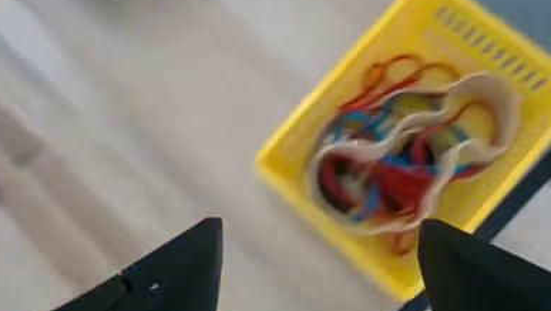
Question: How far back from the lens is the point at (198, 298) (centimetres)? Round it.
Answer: Maybe 8 cm.

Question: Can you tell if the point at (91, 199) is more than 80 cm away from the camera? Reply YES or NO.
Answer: NO.

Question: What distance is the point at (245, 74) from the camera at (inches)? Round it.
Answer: About 13 in from the camera.

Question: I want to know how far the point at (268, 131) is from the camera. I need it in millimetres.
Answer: About 317 mm from the camera.

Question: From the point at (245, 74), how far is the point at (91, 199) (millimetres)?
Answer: That's roughly 246 mm.

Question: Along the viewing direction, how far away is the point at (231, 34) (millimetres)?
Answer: It's roughly 333 mm from the lens.

